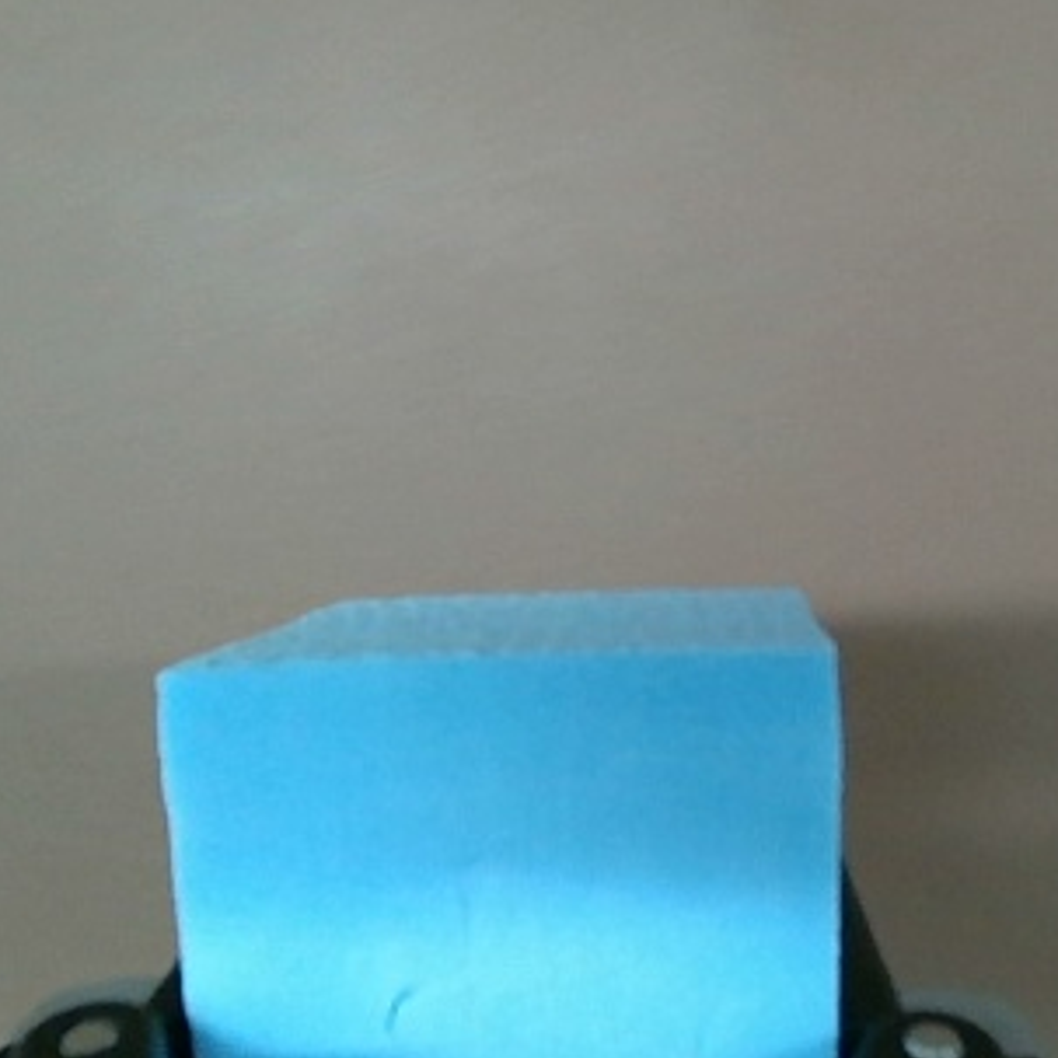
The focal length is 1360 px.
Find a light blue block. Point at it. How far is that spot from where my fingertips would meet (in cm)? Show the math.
Where the fingertips would meet: pixel (562, 913), depth ≈ 16.4 cm
Light blue block: pixel (508, 843), depth ≈ 11.1 cm
Ahead = object depth - fingertip depth = 11.1 - 16.4 = -5.3 cm
Right of the fingertips ≈ -0.1 cm
Down from the fingertips ≈ -2.5 cm
Distance = √(ahead² + right² + down²) = √((-5.3)² + (-0.1)² + (-2.5)²) = 5.9 cm
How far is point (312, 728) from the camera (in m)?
0.11
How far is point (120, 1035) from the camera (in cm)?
11.3
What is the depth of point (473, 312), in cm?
29.1
